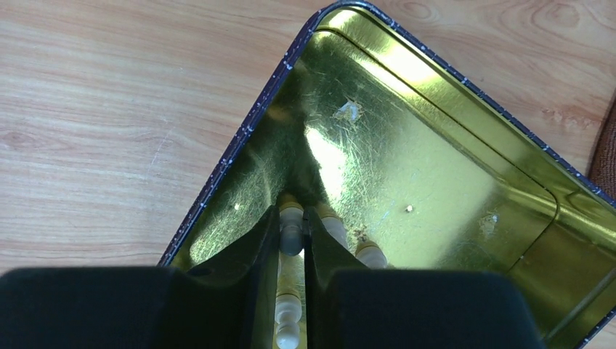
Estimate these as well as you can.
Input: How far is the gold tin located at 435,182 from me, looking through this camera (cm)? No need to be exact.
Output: I'd estimate 16cm.
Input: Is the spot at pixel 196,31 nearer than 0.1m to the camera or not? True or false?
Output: false
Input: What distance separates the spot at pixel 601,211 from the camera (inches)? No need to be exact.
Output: It's about 5in away.
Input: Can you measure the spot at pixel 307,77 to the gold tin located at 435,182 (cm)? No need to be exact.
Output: Looks like 9cm.
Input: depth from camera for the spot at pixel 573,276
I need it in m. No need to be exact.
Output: Its depth is about 0.15m.
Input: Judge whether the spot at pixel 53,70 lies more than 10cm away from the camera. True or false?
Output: true
